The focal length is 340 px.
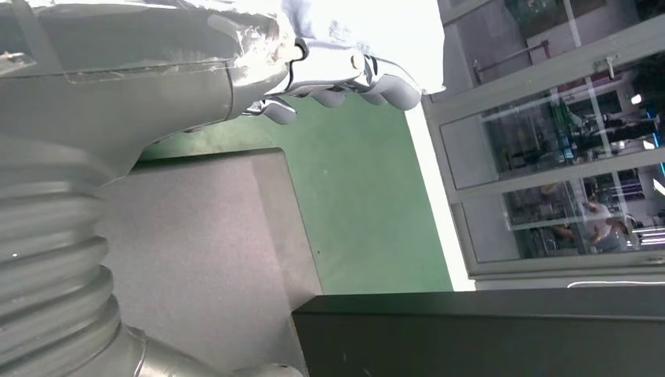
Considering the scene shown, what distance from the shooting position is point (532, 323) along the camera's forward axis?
0.569ft

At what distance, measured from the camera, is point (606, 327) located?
155 mm

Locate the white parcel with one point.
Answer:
(369,27)

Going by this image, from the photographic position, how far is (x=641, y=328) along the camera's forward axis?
14.7 centimetres
